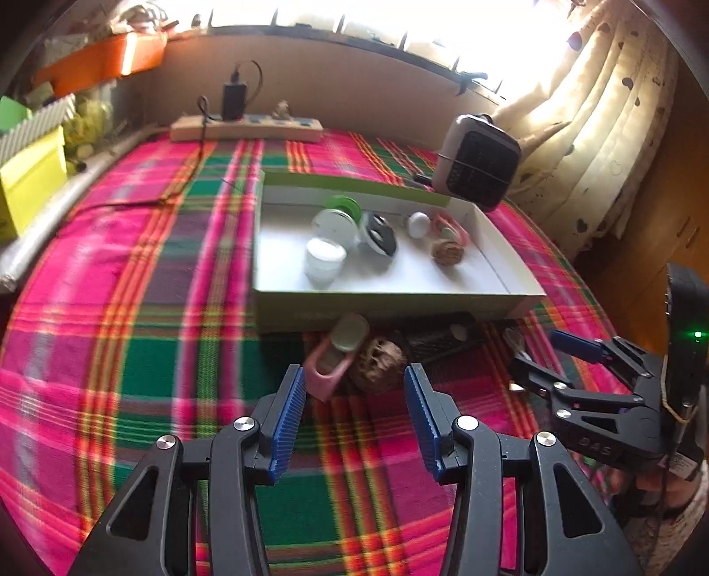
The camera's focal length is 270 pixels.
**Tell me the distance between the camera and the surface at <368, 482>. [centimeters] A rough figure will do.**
11cm

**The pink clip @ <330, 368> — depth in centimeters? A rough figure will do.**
13cm

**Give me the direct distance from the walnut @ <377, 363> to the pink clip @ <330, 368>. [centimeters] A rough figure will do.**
2cm

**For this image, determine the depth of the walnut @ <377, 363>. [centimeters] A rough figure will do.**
13cm

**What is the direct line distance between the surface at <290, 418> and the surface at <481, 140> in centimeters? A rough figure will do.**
37cm

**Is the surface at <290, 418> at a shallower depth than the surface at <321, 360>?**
yes

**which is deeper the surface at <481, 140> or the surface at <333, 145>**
the surface at <333, 145>

